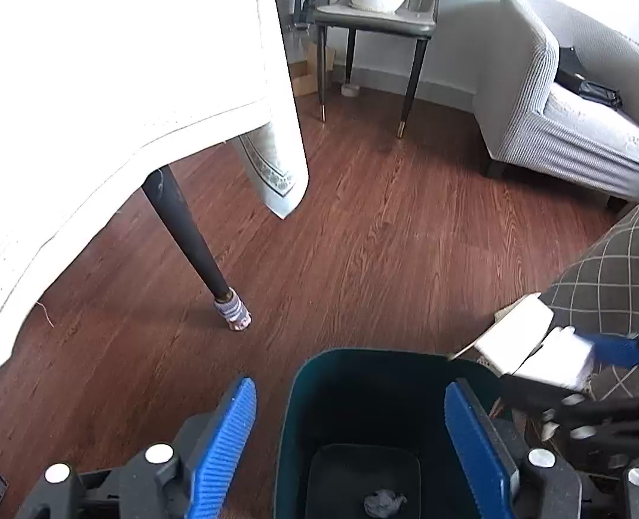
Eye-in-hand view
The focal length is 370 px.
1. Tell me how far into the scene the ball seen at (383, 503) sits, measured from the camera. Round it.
17 inches
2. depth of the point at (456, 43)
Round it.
51 inches
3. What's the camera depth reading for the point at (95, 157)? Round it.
8 inches
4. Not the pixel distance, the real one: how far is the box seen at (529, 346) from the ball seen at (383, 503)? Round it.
16 inches
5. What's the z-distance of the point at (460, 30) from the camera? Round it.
49 inches
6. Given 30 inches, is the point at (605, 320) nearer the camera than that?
yes
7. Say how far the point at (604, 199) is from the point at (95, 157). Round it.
62 inches
